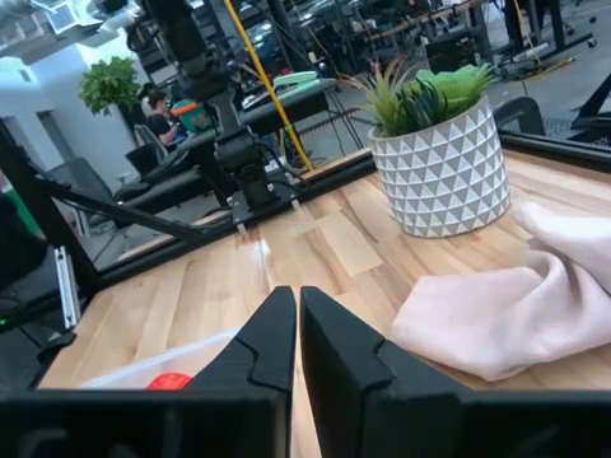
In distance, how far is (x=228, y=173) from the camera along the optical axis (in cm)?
72.3

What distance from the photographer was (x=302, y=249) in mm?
591

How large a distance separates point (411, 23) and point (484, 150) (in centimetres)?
456.5

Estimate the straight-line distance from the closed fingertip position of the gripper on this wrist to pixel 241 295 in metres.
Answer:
0.44

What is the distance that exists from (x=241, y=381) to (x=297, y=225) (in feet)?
2.04

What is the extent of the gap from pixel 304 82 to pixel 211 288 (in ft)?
2.47

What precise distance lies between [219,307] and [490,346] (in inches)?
13.06

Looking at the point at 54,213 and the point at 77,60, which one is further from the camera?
the point at 77,60

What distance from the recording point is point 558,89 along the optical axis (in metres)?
3.40

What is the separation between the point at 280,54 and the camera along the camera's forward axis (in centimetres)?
152.3

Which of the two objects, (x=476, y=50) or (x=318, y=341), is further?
(x=476, y=50)

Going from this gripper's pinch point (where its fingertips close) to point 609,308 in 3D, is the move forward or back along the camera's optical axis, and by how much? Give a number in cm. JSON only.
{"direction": "forward", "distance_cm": 17.3}

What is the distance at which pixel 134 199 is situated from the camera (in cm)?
117.5

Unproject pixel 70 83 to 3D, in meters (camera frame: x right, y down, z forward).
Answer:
(-2.315, -1.441, 3.872)

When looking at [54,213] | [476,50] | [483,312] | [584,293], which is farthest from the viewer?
[476,50]

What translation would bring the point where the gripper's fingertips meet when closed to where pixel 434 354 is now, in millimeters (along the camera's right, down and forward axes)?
(93, 71, 199)

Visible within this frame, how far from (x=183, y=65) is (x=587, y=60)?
429.3cm

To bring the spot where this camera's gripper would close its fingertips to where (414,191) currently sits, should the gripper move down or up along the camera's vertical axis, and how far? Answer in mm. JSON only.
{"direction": "up", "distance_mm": 60}

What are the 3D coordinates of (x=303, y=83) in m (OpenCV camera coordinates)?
(-0.008, -0.396, 1.140)

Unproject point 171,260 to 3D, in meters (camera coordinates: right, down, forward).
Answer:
(-0.251, 0.058, 0.754)

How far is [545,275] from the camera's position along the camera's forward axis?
0.32 m

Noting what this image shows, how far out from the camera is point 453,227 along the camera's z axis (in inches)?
18.61

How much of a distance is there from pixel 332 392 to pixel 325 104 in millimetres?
1109

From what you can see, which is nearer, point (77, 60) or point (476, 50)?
point (77, 60)

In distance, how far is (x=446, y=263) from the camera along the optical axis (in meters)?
0.44

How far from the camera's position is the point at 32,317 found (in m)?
0.71

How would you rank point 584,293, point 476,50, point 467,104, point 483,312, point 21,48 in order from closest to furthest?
point 584,293 → point 483,312 → point 467,104 → point 21,48 → point 476,50
